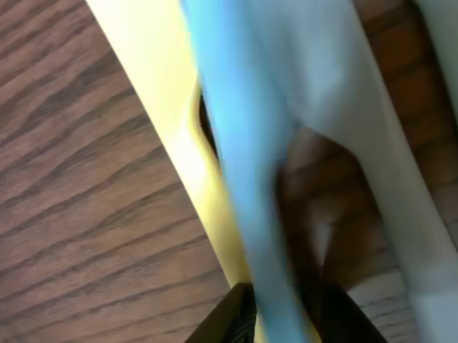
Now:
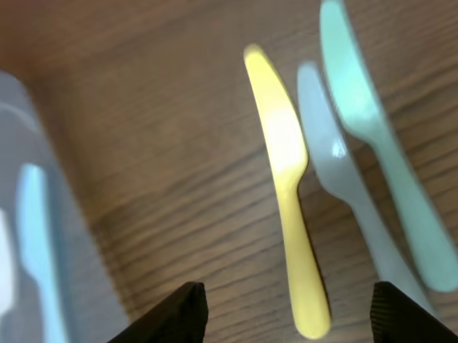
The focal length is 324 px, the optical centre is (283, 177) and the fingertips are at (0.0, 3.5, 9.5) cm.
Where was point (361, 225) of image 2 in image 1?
[382, 204]
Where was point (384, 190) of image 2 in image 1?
[445, 121]
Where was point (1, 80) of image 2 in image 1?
out of view
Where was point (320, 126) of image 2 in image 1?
out of view
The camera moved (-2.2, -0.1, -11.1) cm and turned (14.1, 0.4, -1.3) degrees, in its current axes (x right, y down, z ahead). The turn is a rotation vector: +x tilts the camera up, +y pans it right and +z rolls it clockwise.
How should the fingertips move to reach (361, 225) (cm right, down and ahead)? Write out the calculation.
In image 1: (382, 204)
Lens distortion: small
With the camera's turn undone = (382, 204) rotated by (-14.1, -0.4, 1.3) degrees = (383, 290)
Disparity in y = 290 - 225 = 65 px
Pixels from centre = 290 - 177 = 113 px
Depth = (focal length × move down - pixels from centre × move ahead) / disparity = (324 × (-0.1) - 113 × (-11.1)) / 65 = (-32.4 - (-1254.3)) / 65 = 1221.9 / 65 = 18.8 cm
Right of the camera = (x - centre x) × depth / focal length = (361 - 283) × 18.8 / 324 = 4.5 cm
Down from the camera = (y - centre y) × depth / focal length = (225 - 177) × 18.8 / 324 = 2.8 cm
From the fingertips = (right, down, depth) - fingertips = (4.5, 2.8, 18.8) - (0.0, 3.5, 9.5) = (4.5, -0.7, 9.3) cm
If I closed now, would that point be between the fingertips? no
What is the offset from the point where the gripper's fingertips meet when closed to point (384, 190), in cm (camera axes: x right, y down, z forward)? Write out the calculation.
In image 1: (445, 121)
Lens distortion: small
With the camera's turn undone = (445, 121) rotated by (-14.1, -0.4, 1.3) degrees = (441, 205)
Disparity in x = 441 - 384 = 57 px
Pixels from centre = 441 - 283 = 158 px
Depth = (focal length × move right - pixels from centre × move ahead) / disparity = (324 × (-2.2) - 158 × (-11.1)) / 57 = (-712.8 - (-1753.8)) / 57 = 1041 / 57 = 18.3 cm
Right of the camera = (x - centre x) × depth / focal length = (384 - 283) × 18.3 / 324 = 5.7 cm
Down from the camera = (y - centre y) × depth / focal length = (190 - 177) × 18.3 / 324 = 0.7 cm
From the fingertips = (right, down, depth) - fingertips = (5.7, 0.7, 18.3) - (0.0, 3.5, 9.5) = (5.7, -2.8, 8.8) cm
If I closed now, would that point be between the fingertips? no
